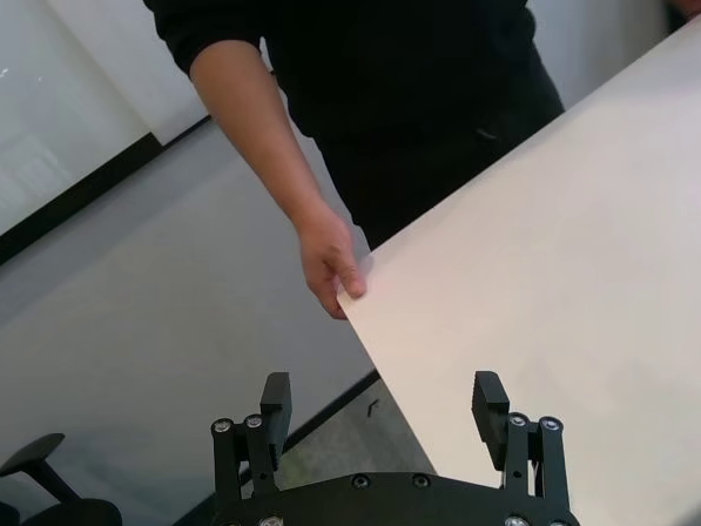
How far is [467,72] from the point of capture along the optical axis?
0.571 metres

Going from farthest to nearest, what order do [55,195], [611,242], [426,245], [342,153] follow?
[55,195]
[342,153]
[426,245]
[611,242]

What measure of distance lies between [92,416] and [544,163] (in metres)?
1.410

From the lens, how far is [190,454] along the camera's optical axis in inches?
58.54

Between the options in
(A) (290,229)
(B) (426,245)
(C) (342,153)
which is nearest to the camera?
(B) (426,245)

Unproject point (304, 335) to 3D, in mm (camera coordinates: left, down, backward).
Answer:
(147, 233, -1488)

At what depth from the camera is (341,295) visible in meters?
0.489

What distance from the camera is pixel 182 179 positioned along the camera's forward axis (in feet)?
4.008

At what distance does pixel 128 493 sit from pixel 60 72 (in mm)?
1249

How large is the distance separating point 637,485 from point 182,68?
0.528 metres

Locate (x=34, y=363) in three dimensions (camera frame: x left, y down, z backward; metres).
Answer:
(0.860, 0.274, -1.244)

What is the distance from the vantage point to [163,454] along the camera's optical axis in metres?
1.457

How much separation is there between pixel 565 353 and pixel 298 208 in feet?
0.982

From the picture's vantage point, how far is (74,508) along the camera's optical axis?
1214 millimetres

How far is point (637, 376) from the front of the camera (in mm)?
237

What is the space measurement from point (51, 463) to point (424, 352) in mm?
1473

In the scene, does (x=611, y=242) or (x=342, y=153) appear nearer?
(x=611, y=242)

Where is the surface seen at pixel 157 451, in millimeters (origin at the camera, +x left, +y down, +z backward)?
(610, 598, -1446)

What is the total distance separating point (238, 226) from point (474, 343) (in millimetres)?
1072

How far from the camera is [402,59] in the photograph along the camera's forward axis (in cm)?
55.2

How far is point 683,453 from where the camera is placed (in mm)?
200

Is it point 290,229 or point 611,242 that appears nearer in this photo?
point 611,242
